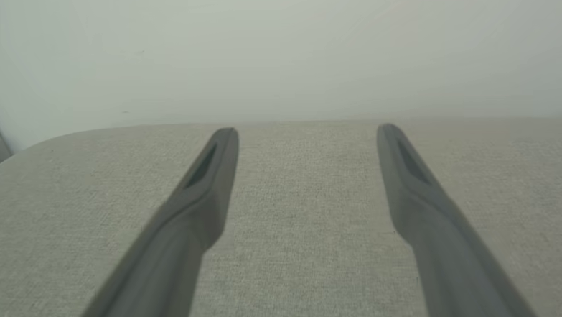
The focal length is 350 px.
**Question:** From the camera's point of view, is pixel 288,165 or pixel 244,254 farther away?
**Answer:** pixel 288,165

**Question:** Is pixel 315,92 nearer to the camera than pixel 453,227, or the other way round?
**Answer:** pixel 453,227

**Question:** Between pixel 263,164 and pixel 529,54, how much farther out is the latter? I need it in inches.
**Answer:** 5.6

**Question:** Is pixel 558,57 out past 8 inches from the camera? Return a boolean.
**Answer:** true

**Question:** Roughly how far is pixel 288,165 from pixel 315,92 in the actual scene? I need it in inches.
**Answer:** 10.9

